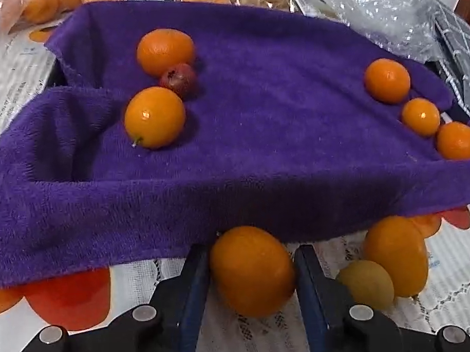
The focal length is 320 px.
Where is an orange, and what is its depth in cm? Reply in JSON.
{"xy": [251, 269], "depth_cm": 10.9}
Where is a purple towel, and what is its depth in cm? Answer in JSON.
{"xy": [286, 147], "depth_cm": 19.4}
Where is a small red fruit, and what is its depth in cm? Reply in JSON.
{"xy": [180, 77], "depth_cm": 18.8}
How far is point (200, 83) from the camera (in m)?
0.219
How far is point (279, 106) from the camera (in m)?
0.220
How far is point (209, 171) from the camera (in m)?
0.166
